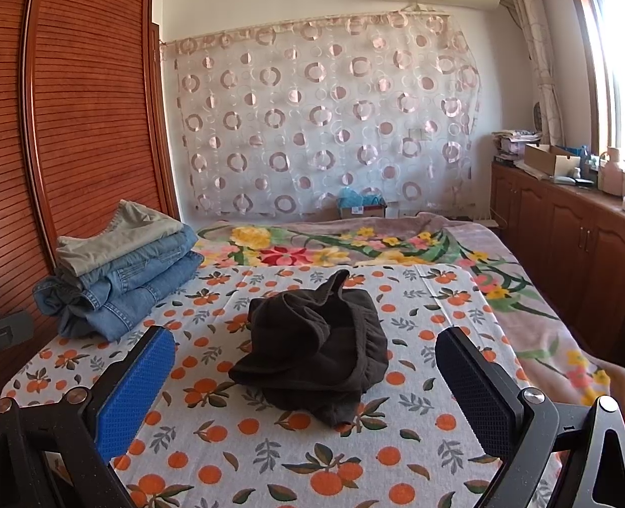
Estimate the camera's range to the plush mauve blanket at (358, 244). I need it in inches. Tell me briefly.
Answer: From the viewpoint of this photo, the plush mauve blanket at (358, 244) is 47.4 in away.
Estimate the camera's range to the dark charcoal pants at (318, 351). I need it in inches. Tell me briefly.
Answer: From the viewpoint of this photo, the dark charcoal pants at (318, 351) is 8.1 in away.
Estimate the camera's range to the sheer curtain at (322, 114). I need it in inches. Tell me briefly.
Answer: From the viewpoint of this photo, the sheer curtain at (322, 114) is 74.5 in away.
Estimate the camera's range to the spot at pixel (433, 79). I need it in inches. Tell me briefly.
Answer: From the viewpoint of this photo, the spot at pixel (433, 79) is 66.5 in away.
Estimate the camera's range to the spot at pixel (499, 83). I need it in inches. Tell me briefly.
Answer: From the viewpoint of this photo, the spot at pixel (499, 83) is 63.7 in away.
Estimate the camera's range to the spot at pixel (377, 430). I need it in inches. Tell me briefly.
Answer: From the viewpoint of this photo, the spot at pixel (377, 430) is 6.6 in away.
